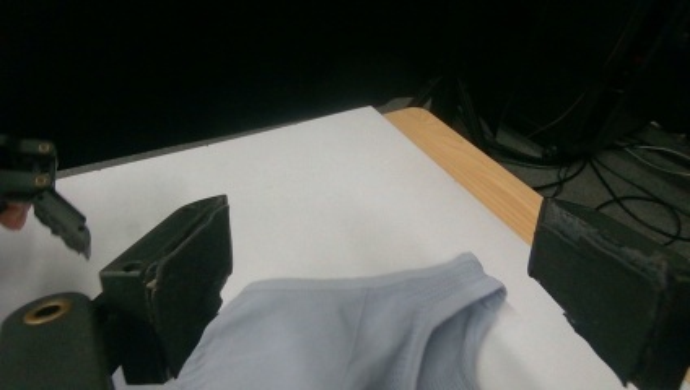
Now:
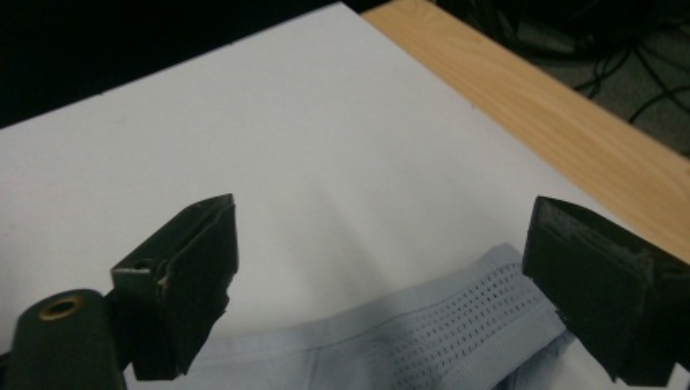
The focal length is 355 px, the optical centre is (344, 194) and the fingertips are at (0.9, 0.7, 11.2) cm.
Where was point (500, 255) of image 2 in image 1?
[462, 258]
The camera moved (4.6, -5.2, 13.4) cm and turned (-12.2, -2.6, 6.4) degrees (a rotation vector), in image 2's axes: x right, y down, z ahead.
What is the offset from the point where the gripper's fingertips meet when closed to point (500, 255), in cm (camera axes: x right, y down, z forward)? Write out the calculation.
Same point in image 1: (462, 258)
Lens distortion: small
Corrected for the turn = (462, 258) rotated by (12.2, 2.6, -6.4) degrees = (481, 168)
Shift in y = 168 − 255 = -87 px
Pixels from centre = 168 − 194 = -26 px
Depth = (focal length × move down − pixels from centre × move ahead) / shift = (355 × (-5.2) − (-26) × 13.4) / (-87) = (-1846 − (-348.4)) / (-87) = -1497.6 / (-87) = 17.2 cm
Right of the camera = (x − centre x) × depth / focal length = (500 − 344) × 17.2 / 355 = 7.6 cm
Down from the camera = (y − centre y) × depth / focal length = (255 − 194) × 17.2 / 355 = 3.0 cm
Offset = (right, down, depth) − fingertips = (7.6, 3.0, 17.2) − (0.9, 0.7, 11.2) = (6.7, 2.3, 6.0) cm
If I closed now, would that point be between the fingertips? no
